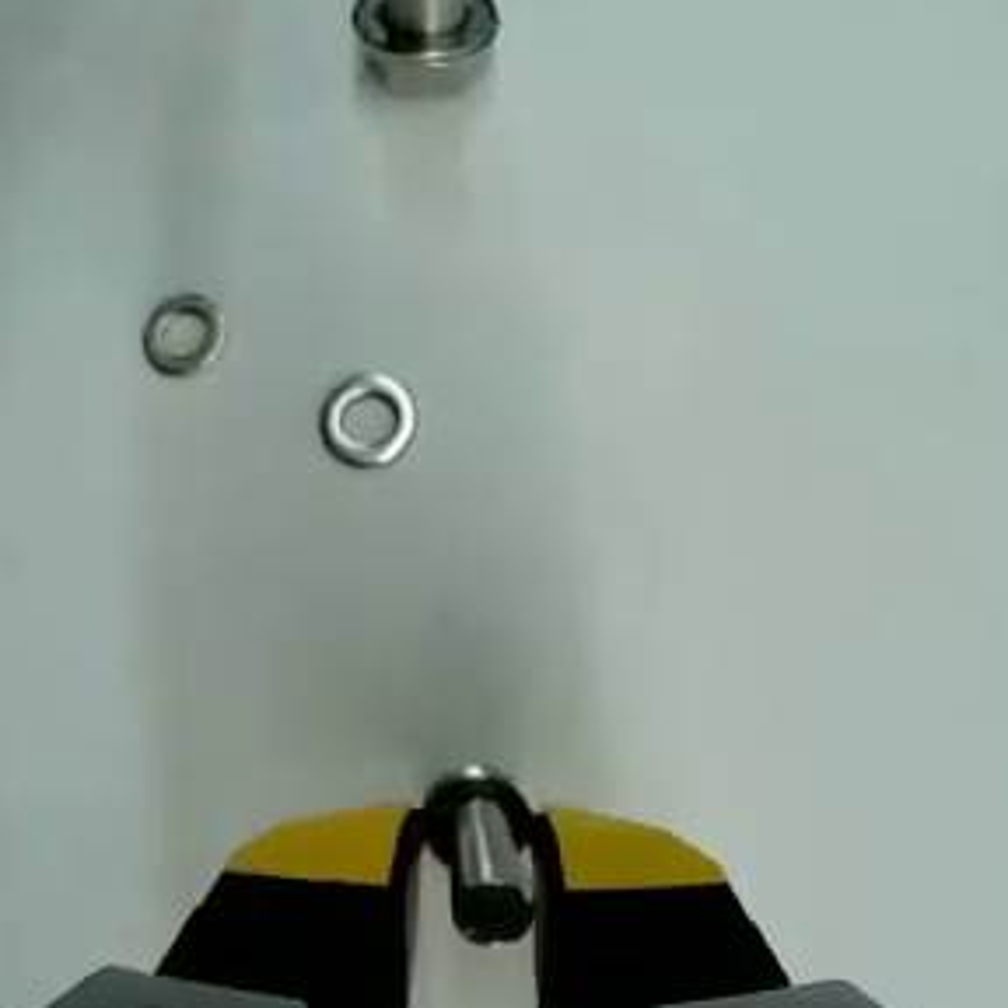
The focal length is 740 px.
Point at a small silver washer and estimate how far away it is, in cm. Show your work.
Position in the image: (369, 453)
Endpoints: (323, 421), (414, 421)
Span in pixels = 414 - 323 = 91 px
True span ≈ 1.8 cm
Depth = focal length · true span / span in pixels = 740 · 1.8 / 91 = 14.6 cm
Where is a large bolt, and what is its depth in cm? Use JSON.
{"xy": [425, 19], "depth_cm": 15.0}
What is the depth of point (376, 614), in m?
0.139
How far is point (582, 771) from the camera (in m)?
0.132
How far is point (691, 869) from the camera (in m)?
0.081
